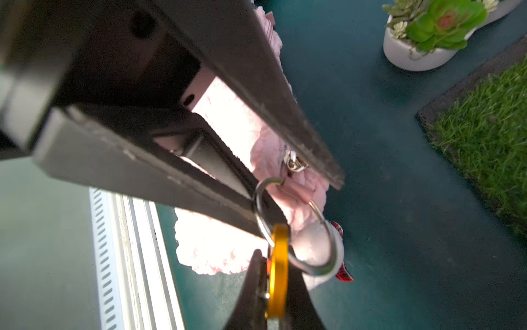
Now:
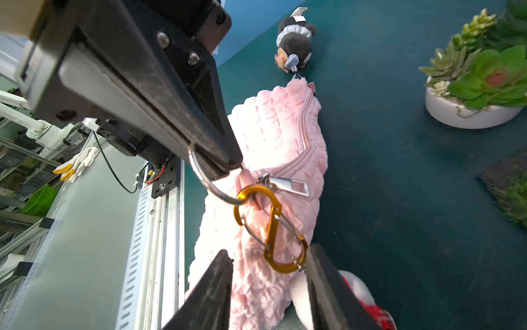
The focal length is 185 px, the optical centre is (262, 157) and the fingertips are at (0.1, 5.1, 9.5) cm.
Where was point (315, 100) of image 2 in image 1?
[276, 36]
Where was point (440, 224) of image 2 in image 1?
[384, 155]
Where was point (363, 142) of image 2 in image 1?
[325, 85]
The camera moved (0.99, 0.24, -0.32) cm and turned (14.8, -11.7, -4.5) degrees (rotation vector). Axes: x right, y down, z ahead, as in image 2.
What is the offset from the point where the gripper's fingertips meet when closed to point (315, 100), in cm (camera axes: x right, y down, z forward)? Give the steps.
Same point in image 1: (276, 36)
Lens distortion: small
With the camera's turn undone = (276, 36) rotated by (-14.8, 11.7, 4.5) degrees = (318, 95)
Shift in y = 95 − 100 = -5 px, too small to triangulate
Estimated depth ≈ 26.1 cm
Right of the camera ≈ 7.4 cm
Down from the camera ≈ -7.4 cm
From the fingertips = (right, down, depth) − fingertips = (7.4, -7.4, 26.1) − (0.1, 5.1, 9.5) = (7.3, -12.5, 16.6) cm
Would the fingertips close on that exact spot? no
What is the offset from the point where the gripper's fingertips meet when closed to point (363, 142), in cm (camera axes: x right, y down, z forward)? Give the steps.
Same point in image 1: (325, 85)
Lens distortion: small
With the camera's turn undone = (325, 85) rotated by (-14.8, 11.7, 4.5) degrees = (369, 139)
Shift in x = 369 − 363 = 6 px, too small to triangulate
Estimated depth ≈ 25.5 cm
Right of the camera ≈ 13.8 cm
Down from the camera ≈ -1.9 cm
From the fingertips = (right, down, depth) − fingertips = (13.8, -1.9, 25.5) − (0.1, 5.1, 9.5) = (13.7, -7.0, 16.0) cm
Would the fingertips close on that exact spot? no
